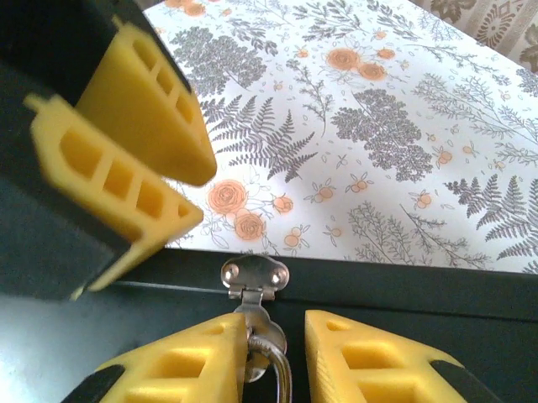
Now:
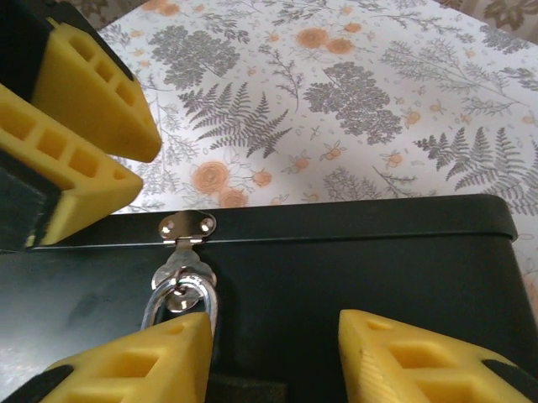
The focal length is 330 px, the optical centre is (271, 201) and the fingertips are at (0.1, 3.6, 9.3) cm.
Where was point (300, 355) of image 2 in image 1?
out of view
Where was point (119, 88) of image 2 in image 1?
[179, 103]
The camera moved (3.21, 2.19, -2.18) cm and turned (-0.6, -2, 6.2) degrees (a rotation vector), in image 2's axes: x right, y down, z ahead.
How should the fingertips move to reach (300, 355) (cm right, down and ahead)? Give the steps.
Same point in image 1: out of view, so can't triangulate
Depth by eye ≈ 10.3 cm
Right of the camera = (x − centre x) × depth / focal length = (300 − 271) × 10.3 / 330 = 0.9 cm
Down from the camera = (y − centre y) × depth / focal length = (355 − 201) × 10.3 / 330 = 4.8 cm
From the fingertips = (right, down, depth) − fingertips = (0.9, 4.8, 10.3) − (0.1, 3.6, 9.3) = (0.8, 1.2, 1.0) cm
Would the fingertips close on that exact spot? maybe
